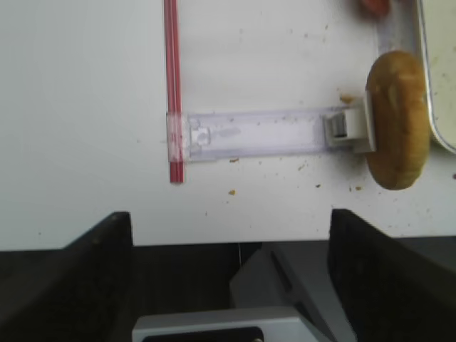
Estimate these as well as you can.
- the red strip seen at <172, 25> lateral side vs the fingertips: left
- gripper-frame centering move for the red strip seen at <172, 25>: left 4 cm, up 6 cm
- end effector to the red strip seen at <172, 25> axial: 19 cm
